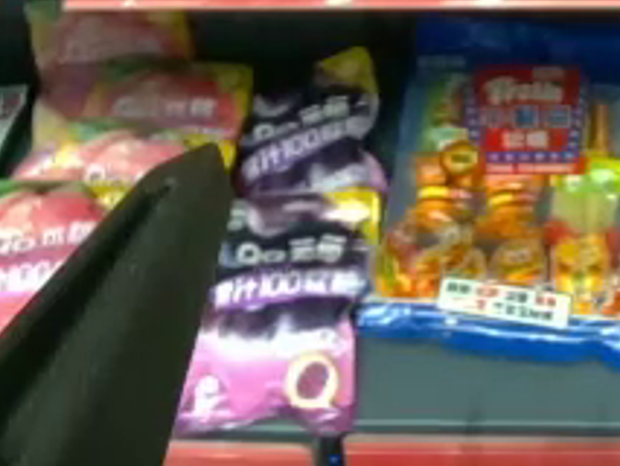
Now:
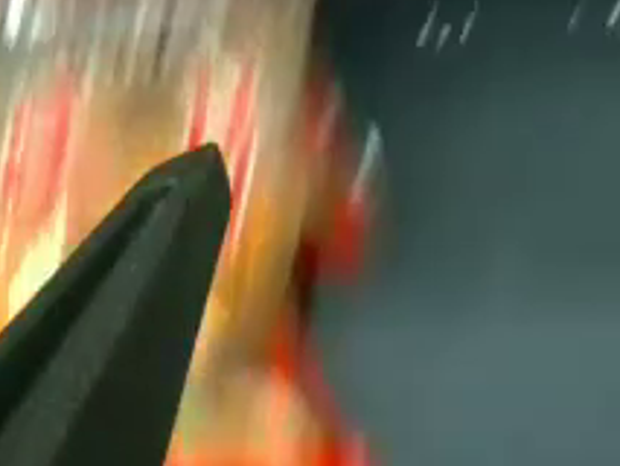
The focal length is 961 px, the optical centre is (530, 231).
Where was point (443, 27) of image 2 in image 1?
out of view
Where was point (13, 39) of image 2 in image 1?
out of view
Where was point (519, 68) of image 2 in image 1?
out of view
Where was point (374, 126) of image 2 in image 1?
out of view
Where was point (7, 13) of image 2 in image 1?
out of view
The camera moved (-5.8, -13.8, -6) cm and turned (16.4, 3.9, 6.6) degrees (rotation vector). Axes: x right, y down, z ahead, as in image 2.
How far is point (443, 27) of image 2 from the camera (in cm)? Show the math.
In image 1: out of view, so can't triangulate
Depth by eye ≈ 47.1 cm
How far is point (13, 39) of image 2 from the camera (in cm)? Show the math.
In image 1: out of view, so can't triangulate
Depth by eye ≈ 30.9 cm
